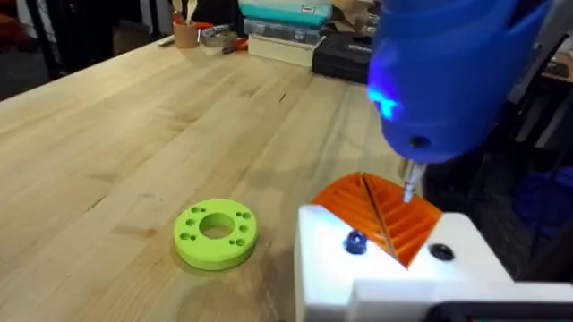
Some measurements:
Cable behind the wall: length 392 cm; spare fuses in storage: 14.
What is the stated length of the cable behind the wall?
392 cm

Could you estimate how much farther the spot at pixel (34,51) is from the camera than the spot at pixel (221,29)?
179.6 centimetres

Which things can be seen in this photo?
The photo shows a wooden table, a round piece with holes, a blue rounded object, a white part with a ridged piece, and various containers and items in the background.

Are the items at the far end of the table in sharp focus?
No, the items at the far end of the table appear somewhat blurred.

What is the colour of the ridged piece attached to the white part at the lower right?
The ridged piece is orange.

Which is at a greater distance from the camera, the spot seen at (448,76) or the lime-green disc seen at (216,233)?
the lime-green disc

